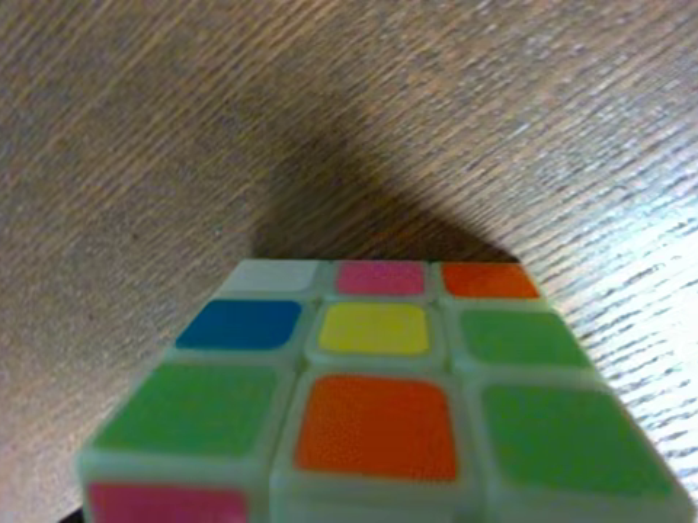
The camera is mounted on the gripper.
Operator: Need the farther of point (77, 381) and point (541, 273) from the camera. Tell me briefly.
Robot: Of point (77, 381) and point (541, 273), the more remote from the camera is point (77, 381).
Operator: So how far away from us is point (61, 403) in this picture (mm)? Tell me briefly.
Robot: Seen from the camera, point (61, 403) lies at a depth of 118 mm.
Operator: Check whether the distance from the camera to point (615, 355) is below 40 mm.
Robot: nope
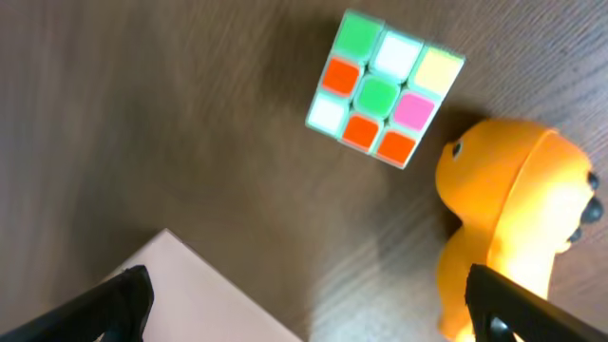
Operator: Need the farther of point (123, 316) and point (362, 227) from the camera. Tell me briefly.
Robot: Of point (123, 316) and point (362, 227), the more remote from the camera is point (362, 227).
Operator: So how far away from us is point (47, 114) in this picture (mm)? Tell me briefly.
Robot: Seen from the camera, point (47, 114) lies at a depth of 283 mm.
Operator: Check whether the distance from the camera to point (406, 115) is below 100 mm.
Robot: nope
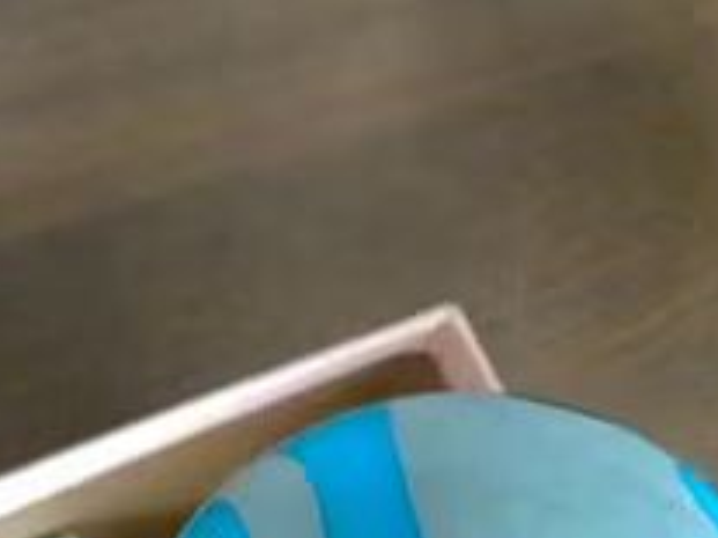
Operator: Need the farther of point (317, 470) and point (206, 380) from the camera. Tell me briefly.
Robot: Of point (317, 470) and point (206, 380), the more remote from the camera is point (206, 380).
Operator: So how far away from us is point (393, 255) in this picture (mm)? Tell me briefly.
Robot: Seen from the camera, point (393, 255) lies at a depth of 338 mm.
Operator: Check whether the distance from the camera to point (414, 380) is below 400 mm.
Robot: yep
